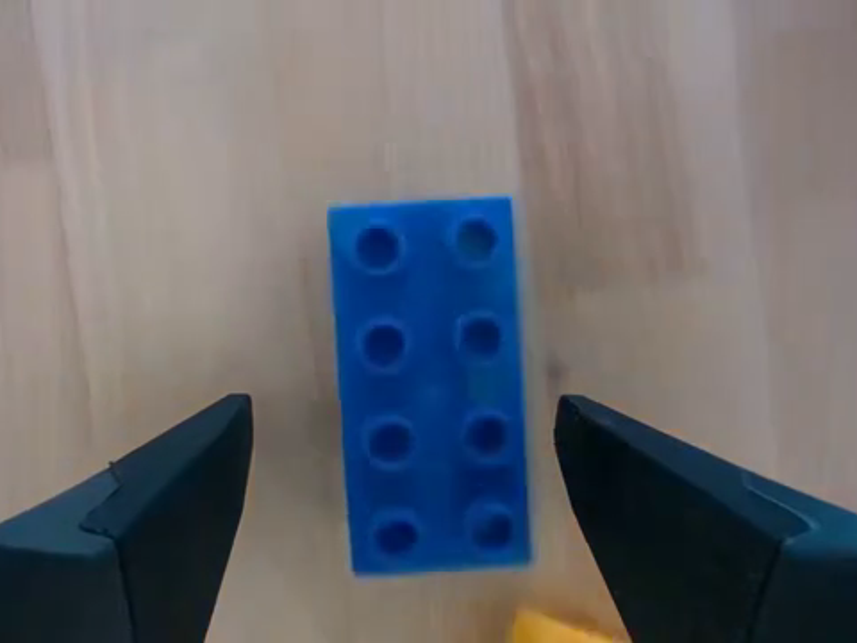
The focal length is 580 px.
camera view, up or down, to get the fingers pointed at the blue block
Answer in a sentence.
Judging by the wrist camera, the tool tip reaches alignment with the blue block by moving up.

